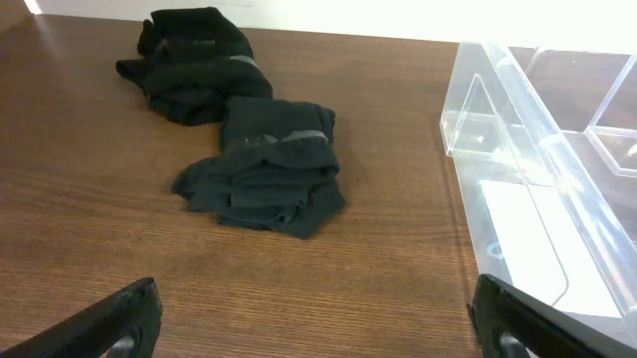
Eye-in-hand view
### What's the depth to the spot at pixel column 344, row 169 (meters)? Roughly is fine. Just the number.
0.33

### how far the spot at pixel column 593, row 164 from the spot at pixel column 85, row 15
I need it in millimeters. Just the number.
809

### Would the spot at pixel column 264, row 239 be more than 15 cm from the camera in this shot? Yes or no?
Yes.

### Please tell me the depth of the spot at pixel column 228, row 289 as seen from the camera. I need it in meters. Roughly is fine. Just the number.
0.24

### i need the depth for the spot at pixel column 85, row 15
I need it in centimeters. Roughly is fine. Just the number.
58

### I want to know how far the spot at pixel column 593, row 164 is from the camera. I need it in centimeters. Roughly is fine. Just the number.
35

